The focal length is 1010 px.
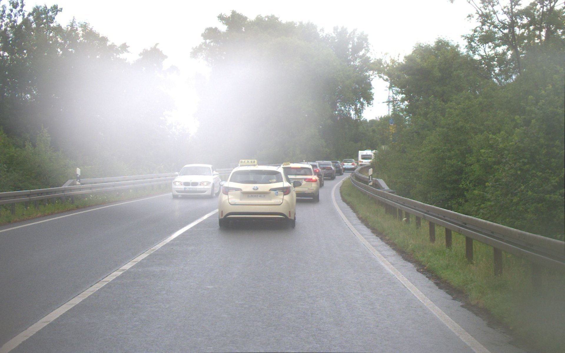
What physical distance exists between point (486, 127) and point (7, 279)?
48.5 ft

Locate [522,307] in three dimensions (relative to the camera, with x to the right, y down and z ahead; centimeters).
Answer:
(236, 131, 984)

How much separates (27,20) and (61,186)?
16806 mm

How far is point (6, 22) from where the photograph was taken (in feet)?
160

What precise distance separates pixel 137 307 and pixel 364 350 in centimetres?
309

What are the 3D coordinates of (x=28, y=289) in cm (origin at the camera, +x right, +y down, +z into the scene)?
(-299, 137, 1196)

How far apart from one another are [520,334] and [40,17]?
4438 centimetres

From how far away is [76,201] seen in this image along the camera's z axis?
32767mm

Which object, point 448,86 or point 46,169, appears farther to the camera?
point 448,86

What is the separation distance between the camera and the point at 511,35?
38.1 metres

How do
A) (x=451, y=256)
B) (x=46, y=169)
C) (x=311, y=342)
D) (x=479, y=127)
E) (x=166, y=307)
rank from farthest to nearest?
(x=46, y=169)
(x=479, y=127)
(x=451, y=256)
(x=166, y=307)
(x=311, y=342)

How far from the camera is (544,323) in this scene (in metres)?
9.42

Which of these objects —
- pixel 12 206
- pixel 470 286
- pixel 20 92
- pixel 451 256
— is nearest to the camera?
pixel 470 286

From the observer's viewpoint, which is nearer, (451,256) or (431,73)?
(451,256)

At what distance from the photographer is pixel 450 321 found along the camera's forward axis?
978 cm

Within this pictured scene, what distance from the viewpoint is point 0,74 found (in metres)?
51.8

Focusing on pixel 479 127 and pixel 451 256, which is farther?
pixel 479 127

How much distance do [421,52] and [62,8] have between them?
2073cm

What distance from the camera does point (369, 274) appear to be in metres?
13.8

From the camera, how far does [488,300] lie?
421 inches

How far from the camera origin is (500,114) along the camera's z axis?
25.1 meters

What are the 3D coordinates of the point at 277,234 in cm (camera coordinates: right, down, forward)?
(-7, 129, 2146)

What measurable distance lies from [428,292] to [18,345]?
5467mm
